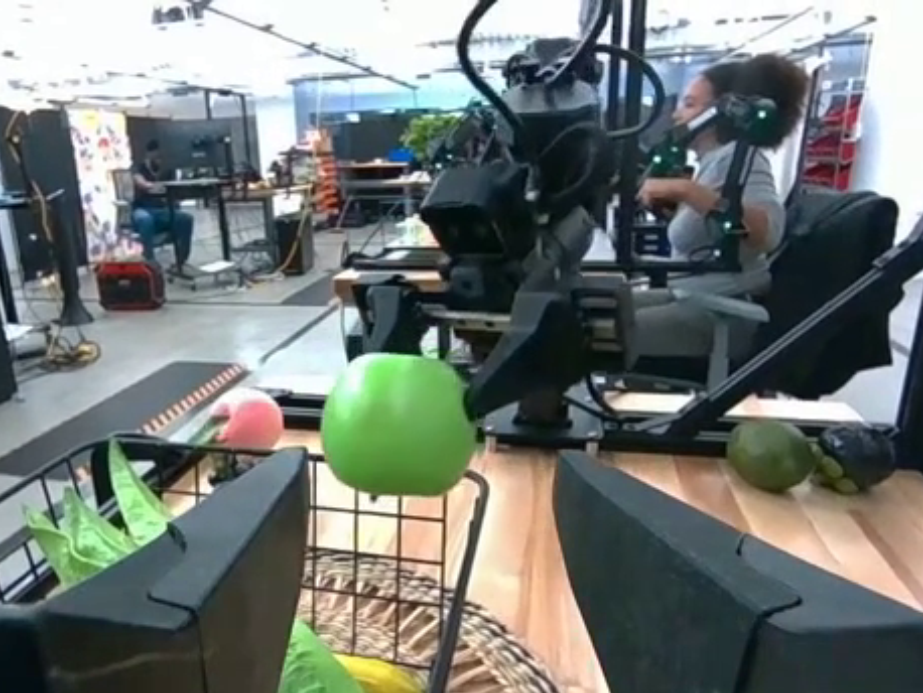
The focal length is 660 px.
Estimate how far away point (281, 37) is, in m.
5.181
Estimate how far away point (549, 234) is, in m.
0.383
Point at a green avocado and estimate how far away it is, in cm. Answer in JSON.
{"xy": [768, 450], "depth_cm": 61.6}
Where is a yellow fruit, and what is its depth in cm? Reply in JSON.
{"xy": [391, 687], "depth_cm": 35.2}
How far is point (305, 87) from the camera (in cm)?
532.9
